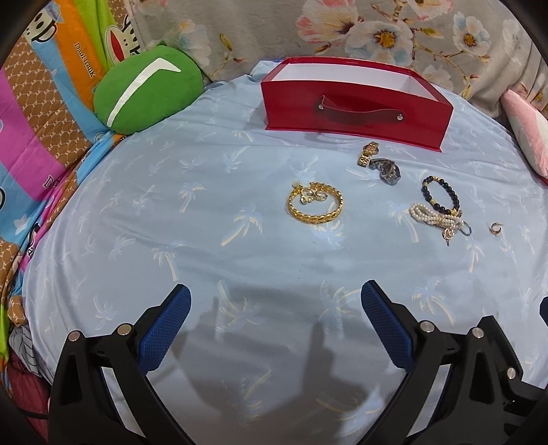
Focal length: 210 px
the spot at x=350, y=319 distance to camera (cm)	14.5
the spot at x=222, y=288 camera range (cm)	17.7
the spot at x=388, y=65/the spot at x=161, y=102 farther from lens	spot at x=161, y=102
the spot at x=335, y=242 observed depth (cm)	19.3
the spot at x=339, y=266 distance to camera (cm)	17.7
real distance the spot at x=339, y=266 to the spot at x=388, y=65 (cm)	50.7
the spot at x=216, y=152 camera depth (cm)	31.7
